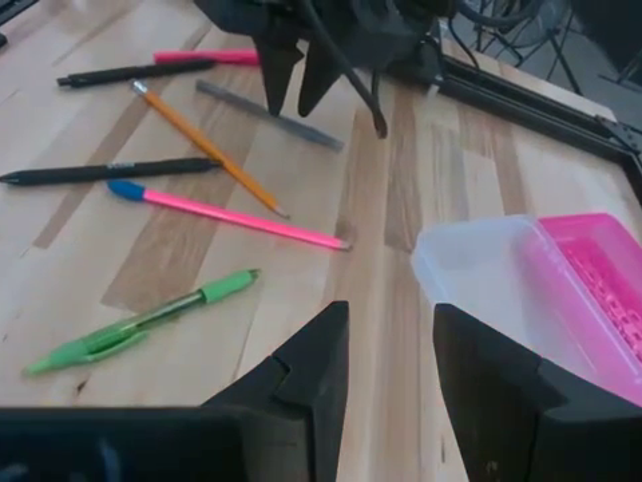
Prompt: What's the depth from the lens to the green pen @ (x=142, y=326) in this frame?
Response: Approximately 10.3 inches.

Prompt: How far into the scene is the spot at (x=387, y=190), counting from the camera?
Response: Maybe 16.1 inches.

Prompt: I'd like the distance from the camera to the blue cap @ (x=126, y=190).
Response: 12.4 inches from the camera.

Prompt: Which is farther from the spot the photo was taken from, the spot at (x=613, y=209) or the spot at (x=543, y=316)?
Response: I'd go with the spot at (x=613, y=209).

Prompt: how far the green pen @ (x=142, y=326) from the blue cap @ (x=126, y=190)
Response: Roughly 4.1 inches in a straight line.

